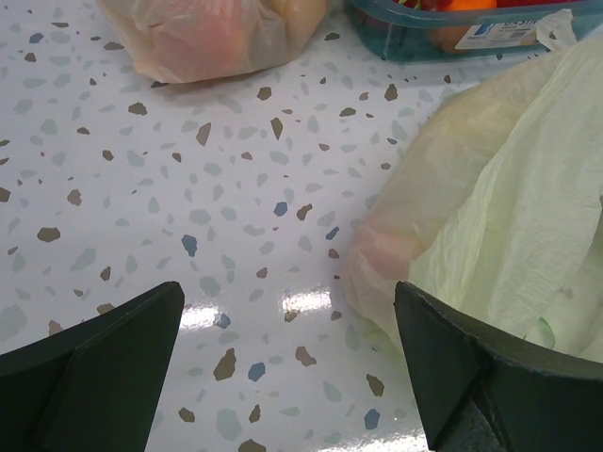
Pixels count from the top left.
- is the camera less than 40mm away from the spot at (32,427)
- No.
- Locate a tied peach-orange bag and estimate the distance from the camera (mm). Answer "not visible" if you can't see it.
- (207,38), 313mm
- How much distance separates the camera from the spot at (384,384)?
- Along the camera's viewing axis, the spot at (384,384) is 302mm out.
